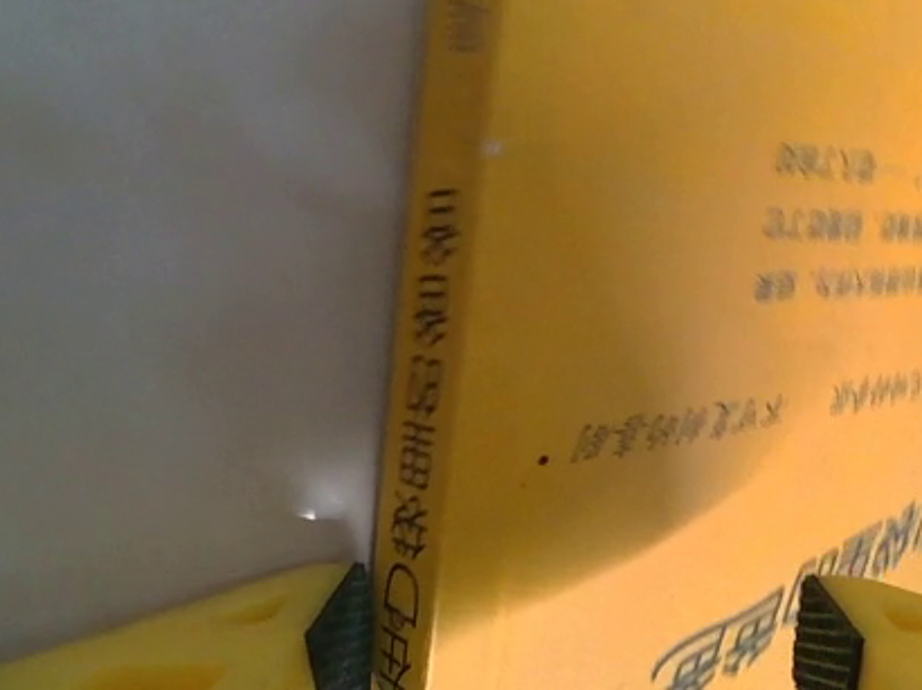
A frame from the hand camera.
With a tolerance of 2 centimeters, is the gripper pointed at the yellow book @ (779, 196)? No
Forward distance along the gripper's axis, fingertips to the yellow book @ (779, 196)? Roughly 1.1 inches
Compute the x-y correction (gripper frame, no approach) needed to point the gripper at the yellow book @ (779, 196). Right by 0.9 inches and up by 1.5 inches
